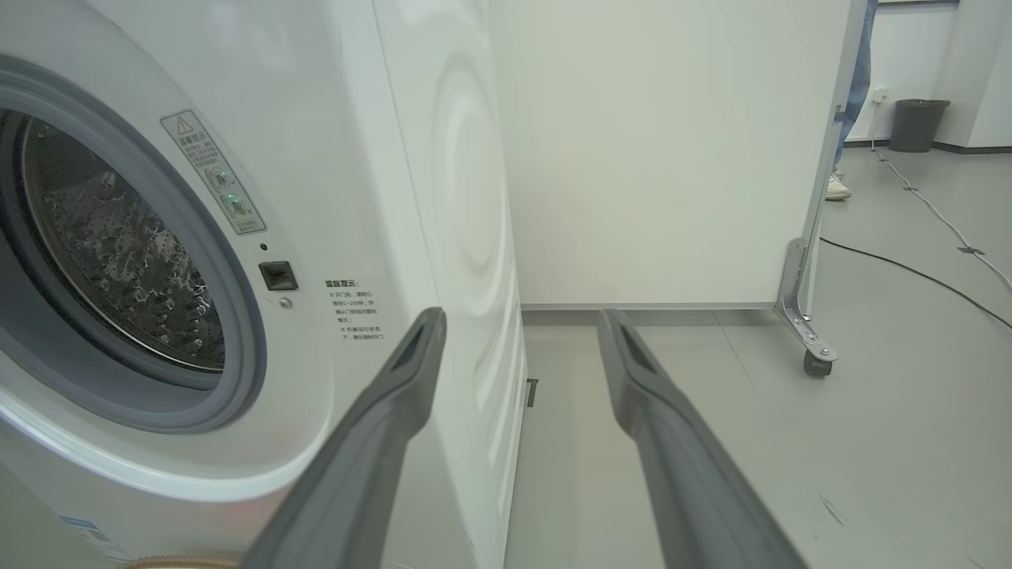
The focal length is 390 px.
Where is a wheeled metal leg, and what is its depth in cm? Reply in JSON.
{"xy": [820, 356], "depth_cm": 69.9}
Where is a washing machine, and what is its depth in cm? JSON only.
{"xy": [254, 206], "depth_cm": 22.9}
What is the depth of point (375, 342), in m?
0.25
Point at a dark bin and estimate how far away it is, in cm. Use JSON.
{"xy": [919, 113], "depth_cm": 211.4}
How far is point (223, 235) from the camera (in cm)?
24.4
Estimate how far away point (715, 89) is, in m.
0.66
